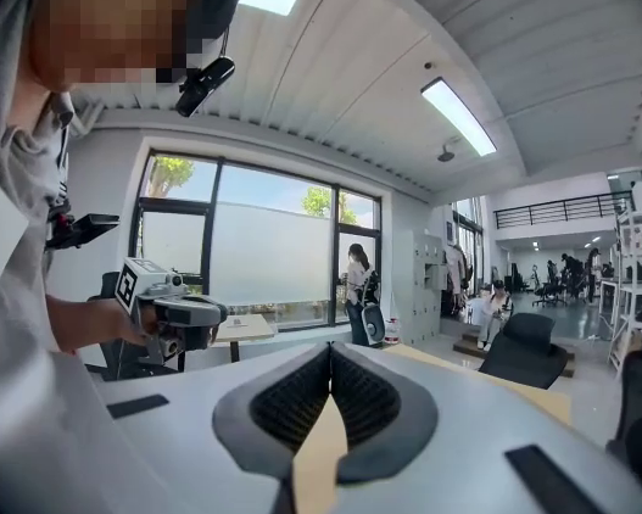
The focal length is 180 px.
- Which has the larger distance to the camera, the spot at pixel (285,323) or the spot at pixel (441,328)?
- The spot at pixel (441,328).
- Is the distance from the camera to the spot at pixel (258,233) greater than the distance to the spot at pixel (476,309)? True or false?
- False.
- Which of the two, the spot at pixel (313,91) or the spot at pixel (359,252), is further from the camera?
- The spot at pixel (359,252).
